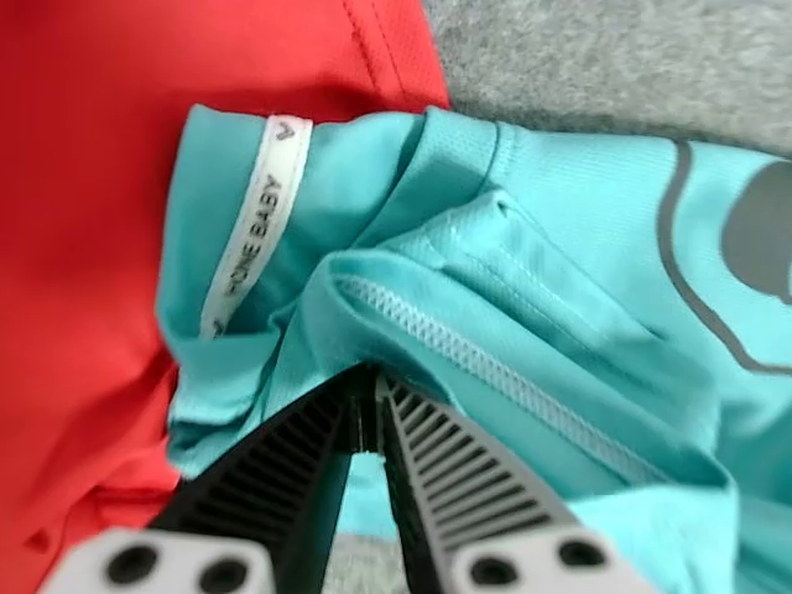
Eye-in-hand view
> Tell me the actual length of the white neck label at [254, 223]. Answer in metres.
0.056 metres.
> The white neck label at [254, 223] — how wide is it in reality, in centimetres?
1.1 centimetres.
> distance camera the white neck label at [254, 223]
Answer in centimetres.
13.5 centimetres.
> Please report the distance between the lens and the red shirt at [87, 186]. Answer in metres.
0.134 metres.
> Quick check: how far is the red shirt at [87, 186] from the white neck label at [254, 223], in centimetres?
4.0 centimetres.
